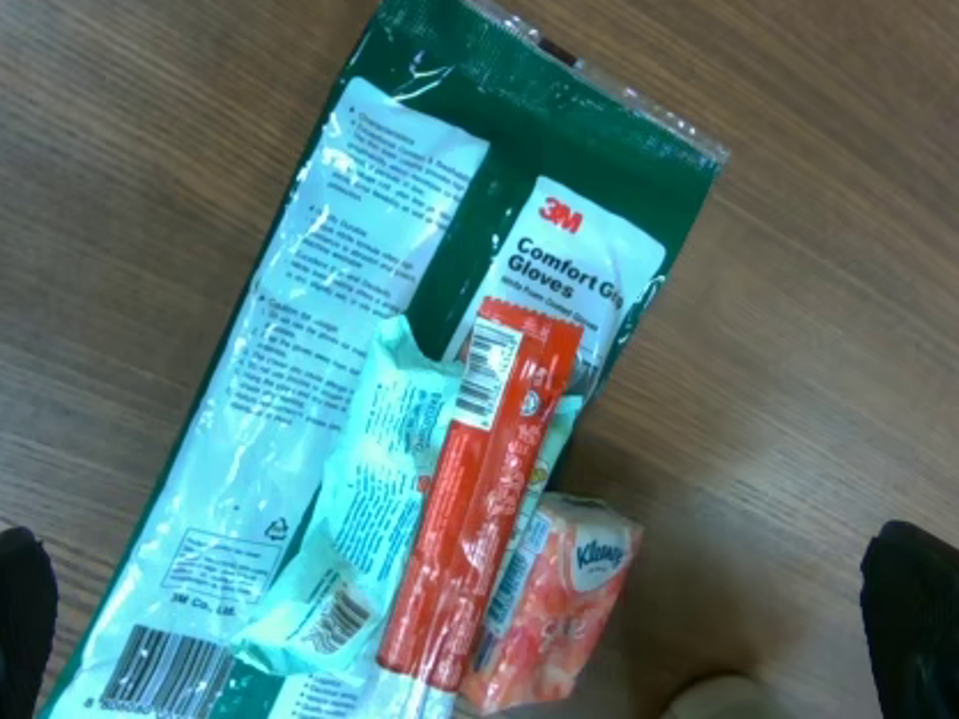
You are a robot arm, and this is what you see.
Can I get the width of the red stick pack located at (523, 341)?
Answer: It measures about 0.027 meters.
